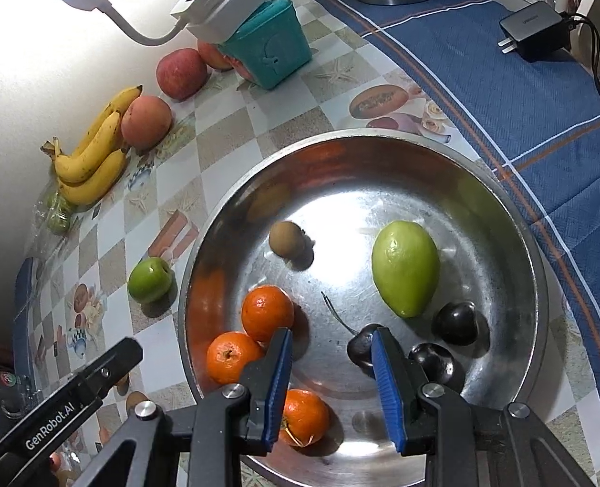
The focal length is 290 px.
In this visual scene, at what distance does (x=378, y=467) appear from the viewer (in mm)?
130

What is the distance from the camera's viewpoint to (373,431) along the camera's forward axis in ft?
0.49

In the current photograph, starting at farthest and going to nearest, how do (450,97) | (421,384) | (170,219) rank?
(170,219) → (450,97) → (421,384)

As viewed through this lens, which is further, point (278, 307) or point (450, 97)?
point (450, 97)

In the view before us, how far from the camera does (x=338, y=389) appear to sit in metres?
0.17

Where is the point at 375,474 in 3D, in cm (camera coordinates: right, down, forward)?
(4.0, 13.2, 12.5)

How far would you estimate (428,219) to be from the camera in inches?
7.04

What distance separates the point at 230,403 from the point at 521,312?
0.15 meters

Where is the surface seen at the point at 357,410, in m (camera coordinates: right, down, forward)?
(0.034, 0.105, 0.159)

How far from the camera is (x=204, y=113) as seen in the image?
12.60 inches

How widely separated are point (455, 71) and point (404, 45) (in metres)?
0.07

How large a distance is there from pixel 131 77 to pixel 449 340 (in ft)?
1.72

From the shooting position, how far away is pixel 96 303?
304 millimetres

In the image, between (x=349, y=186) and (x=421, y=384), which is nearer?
(x=421, y=384)

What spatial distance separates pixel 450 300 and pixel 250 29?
277mm

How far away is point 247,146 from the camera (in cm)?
26.6

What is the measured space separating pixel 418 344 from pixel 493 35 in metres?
0.33

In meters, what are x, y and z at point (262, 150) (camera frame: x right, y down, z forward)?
(-0.035, -0.085, 0.256)

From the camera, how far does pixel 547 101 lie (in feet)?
0.54

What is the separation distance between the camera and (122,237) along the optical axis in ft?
1.02

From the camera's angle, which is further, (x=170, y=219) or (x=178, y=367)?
(x=170, y=219)

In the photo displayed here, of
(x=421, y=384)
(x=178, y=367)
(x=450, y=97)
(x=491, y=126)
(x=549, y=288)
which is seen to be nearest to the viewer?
(x=421, y=384)

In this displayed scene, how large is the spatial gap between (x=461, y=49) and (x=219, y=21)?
231 millimetres
